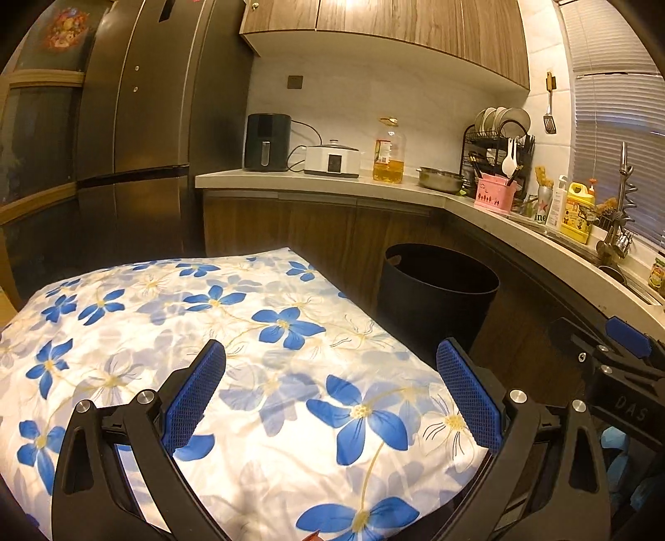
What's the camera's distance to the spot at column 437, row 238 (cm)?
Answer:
98.7 centimeters
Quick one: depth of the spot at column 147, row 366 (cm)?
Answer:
23.1 centimeters
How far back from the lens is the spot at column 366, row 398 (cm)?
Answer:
24.8 centimeters
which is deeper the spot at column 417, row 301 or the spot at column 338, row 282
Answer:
the spot at column 338, row 282
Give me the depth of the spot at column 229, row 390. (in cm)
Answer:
23.6 centimeters
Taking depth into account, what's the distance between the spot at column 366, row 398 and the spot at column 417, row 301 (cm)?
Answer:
17.8 centimeters
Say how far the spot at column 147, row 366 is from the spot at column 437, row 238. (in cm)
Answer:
103.2 centimeters
